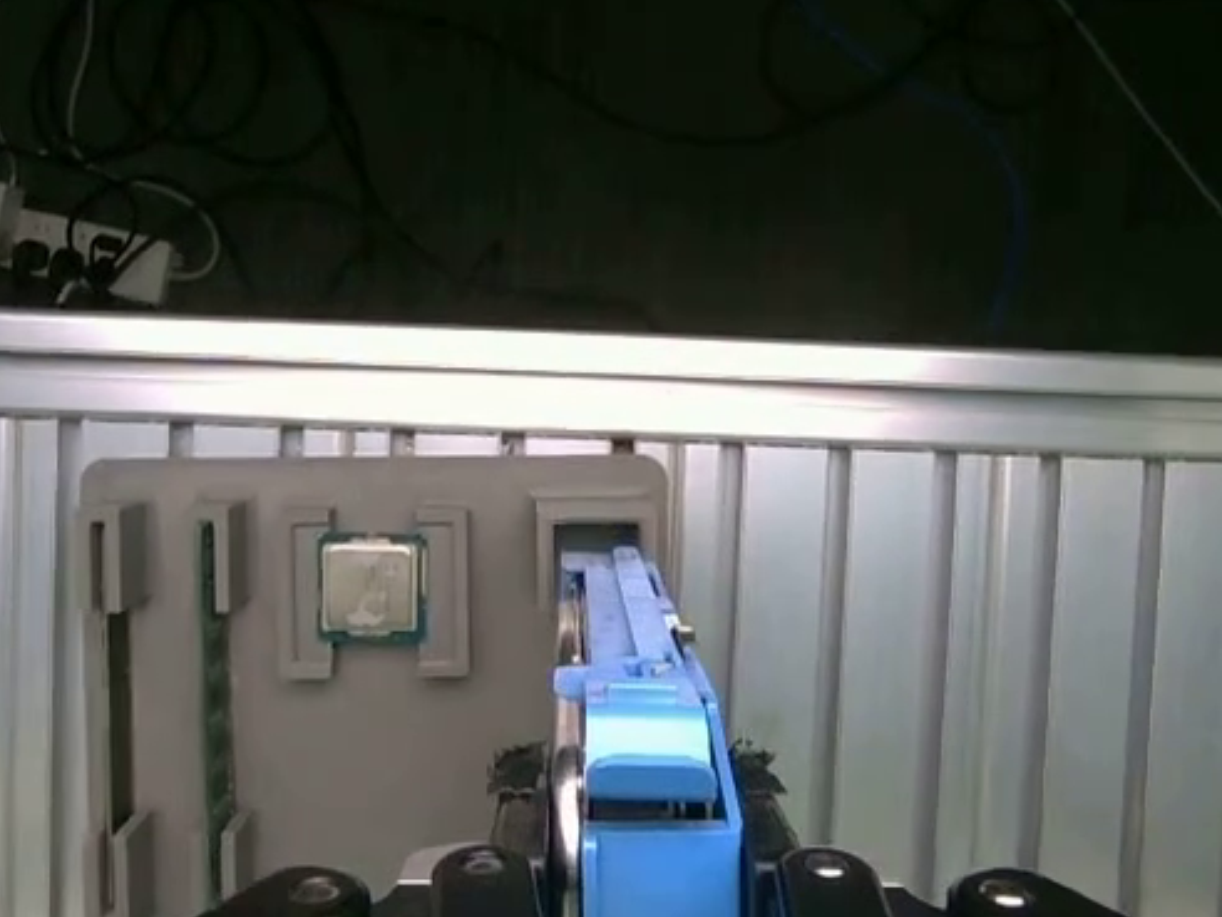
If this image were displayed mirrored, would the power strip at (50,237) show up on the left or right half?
right
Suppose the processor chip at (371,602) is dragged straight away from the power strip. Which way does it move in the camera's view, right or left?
right
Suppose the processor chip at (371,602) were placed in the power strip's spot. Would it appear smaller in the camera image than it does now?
yes
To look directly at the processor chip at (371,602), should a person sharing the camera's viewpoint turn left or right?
left
